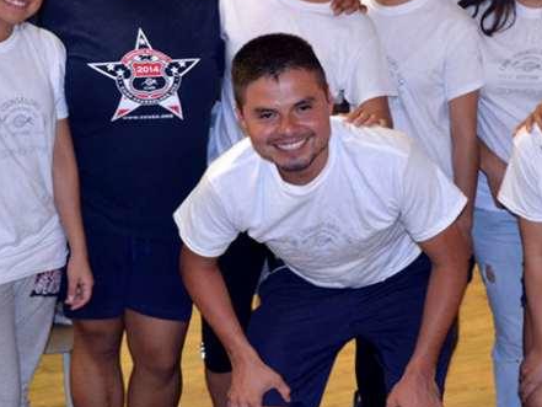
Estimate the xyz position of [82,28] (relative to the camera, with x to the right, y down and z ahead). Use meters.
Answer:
(-0.44, -0.41, 3.14)

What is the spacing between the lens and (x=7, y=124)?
9.86ft

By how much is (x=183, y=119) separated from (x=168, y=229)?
0.89ft

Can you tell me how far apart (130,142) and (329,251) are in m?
0.55

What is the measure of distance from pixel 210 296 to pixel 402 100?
29.4 inches

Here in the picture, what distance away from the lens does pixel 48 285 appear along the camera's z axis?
318 centimetres

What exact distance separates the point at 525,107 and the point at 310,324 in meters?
0.83

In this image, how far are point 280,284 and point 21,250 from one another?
0.62 m

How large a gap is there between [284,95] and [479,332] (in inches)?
109

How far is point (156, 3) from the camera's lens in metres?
3.17

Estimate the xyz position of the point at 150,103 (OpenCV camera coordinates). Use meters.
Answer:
(-0.28, -0.24, 3.16)

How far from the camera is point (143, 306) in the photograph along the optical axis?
3267 millimetres

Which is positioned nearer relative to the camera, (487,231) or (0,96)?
(0,96)

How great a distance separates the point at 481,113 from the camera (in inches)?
139

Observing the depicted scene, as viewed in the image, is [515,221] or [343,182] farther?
[515,221]

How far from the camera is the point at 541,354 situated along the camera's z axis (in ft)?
10.1

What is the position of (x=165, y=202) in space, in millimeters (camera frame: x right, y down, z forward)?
(-253, -4, 3234)

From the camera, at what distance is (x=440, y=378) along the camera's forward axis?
10.5 feet

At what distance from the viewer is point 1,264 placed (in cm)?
306

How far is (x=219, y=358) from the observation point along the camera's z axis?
3.55 meters
